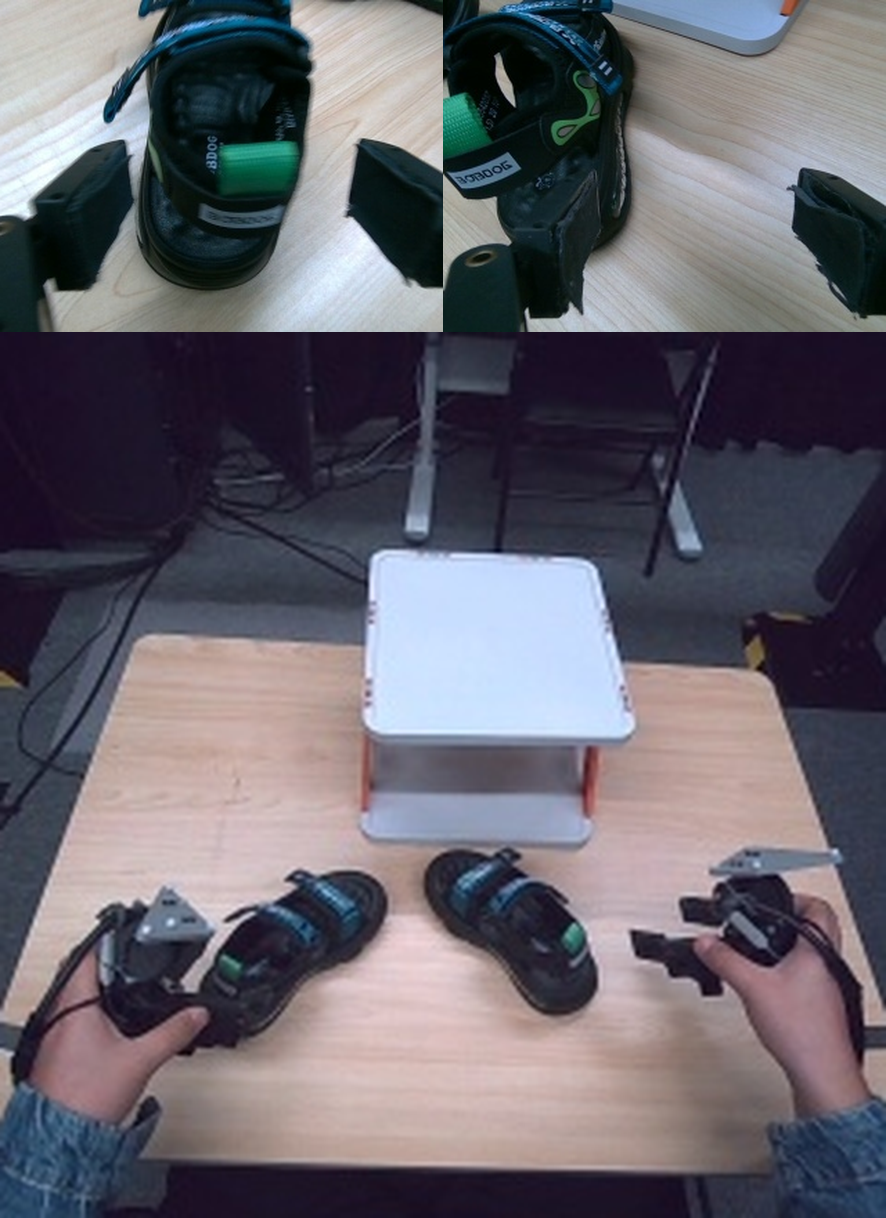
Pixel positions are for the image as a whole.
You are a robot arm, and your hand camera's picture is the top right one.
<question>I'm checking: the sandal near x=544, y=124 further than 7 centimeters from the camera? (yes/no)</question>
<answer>Yes</answer>
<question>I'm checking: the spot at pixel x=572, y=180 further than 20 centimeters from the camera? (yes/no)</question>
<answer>No</answer>
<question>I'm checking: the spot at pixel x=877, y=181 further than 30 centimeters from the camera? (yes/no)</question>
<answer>No</answer>
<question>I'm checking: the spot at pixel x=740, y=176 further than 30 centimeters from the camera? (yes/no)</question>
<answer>No</answer>
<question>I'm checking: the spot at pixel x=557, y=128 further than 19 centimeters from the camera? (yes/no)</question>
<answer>No</answer>
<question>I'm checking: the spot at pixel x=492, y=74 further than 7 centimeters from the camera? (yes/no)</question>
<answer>Yes</answer>
